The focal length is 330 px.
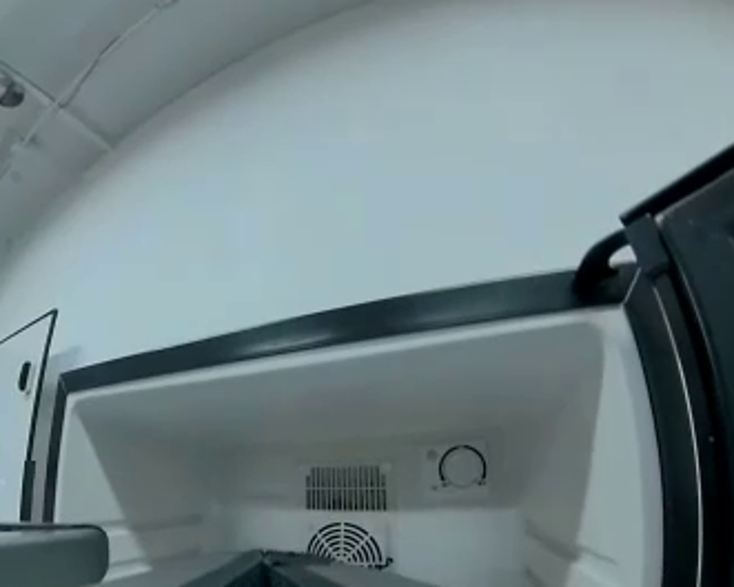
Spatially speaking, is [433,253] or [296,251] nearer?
[433,253]

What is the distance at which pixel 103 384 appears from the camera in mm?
191

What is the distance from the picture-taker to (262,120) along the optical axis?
1206 mm

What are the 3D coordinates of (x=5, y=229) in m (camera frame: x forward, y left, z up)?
(1.906, 2.993, 0.821)

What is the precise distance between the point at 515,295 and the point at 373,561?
28.3 cm

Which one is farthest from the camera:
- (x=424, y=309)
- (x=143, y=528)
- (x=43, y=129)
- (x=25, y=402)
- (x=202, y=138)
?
(x=43, y=129)

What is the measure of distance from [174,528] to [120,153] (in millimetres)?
2126

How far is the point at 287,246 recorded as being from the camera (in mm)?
864

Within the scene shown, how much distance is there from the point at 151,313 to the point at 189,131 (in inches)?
37.42

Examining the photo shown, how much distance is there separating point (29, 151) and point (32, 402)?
1920 millimetres

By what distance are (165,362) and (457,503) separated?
0.967 feet

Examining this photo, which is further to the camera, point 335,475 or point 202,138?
point 202,138

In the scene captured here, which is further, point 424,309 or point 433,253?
point 433,253

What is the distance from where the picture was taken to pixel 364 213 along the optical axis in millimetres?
845

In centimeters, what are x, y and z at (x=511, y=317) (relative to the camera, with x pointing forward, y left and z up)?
(15.8, -6.6, -0.9)

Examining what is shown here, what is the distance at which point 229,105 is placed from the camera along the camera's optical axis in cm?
137.0

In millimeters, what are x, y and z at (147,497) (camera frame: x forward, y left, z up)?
(235, 207, -194)

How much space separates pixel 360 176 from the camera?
91.2 cm

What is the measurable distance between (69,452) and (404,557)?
0.330 m

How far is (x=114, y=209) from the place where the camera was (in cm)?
132.6

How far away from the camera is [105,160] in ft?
5.565

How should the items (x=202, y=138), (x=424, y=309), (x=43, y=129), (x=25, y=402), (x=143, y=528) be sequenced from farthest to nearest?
(x=43, y=129), (x=202, y=138), (x=25, y=402), (x=143, y=528), (x=424, y=309)

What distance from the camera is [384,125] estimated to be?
98.8 centimetres
